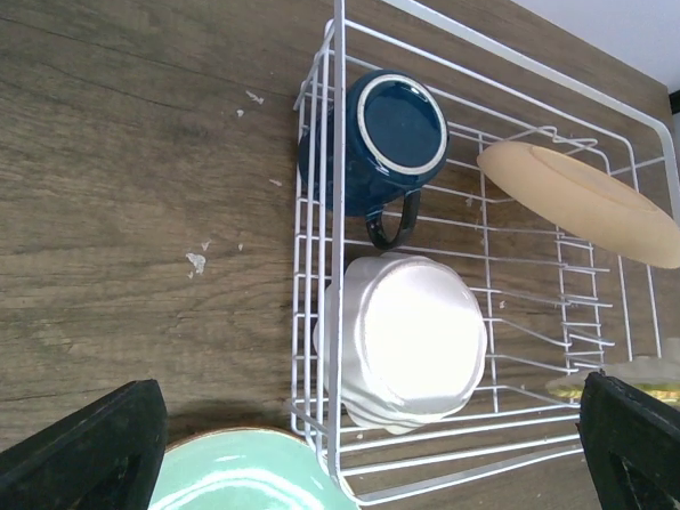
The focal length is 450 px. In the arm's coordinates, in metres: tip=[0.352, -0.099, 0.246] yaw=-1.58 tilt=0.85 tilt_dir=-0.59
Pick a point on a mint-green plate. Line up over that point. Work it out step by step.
Mint-green plate: pixel (236, 469)
Where the gripper would land: (181, 373)
Error right in the picture ≈ 0.035 m
Error up in the picture ≈ -0.059 m
Picture right, in the arm's axes = (cos(yaw), sin(yaw)) = (cos(-1.58), sin(-1.58)) = (-0.009, -1.000)
Picture up, in the arm's axes = (-sin(yaw), cos(yaw)) = (1.000, -0.009)
Move = error right × picture right + error up × picture up = 0.035 × (-0.009, -1.000) + (-0.059) × (1.000, -0.009) = (-0.059, -0.034) m
Goal = tip + move = (0.352, -0.099) + (-0.059, -0.034) = (0.293, -0.133) m
Distance to move = √((-0.059)² + (-0.034)²) = 0.068 m
Lined up before the move (within 0.02 m)? 0.068 ≥ 0.02, so no
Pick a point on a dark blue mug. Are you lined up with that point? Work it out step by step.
Dark blue mug: pixel (396, 136)
Where the gripper would land: (181, 373)
Error right in the picture ≈ 0.104 m
Error up in the picture ≈ 0.151 m
Picture right, in the arm's axes = (cos(yaw), sin(yaw)) = (cos(-1.58), sin(-1.58)) = (-0.009, -1.000)
Picture up, in the arm's axes = (-sin(yaw), cos(yaw)) = (1.000, -0.009)
Move = error right × picture right + error up × picture up = 0.104 × (-0.009, -1.000) + 0.151 × (1.000, -0.009) = (0.150, -0.105) m
Goal = tip + move = (0.352, -0.099) + (0.150, -0.105) = (0.502, -0.204) m
Distance to move = √(0.150² + (-0.105)²) = 0.183 m
Lined up (within 0.02 m)? 0.183 ≥ 0.02, so no
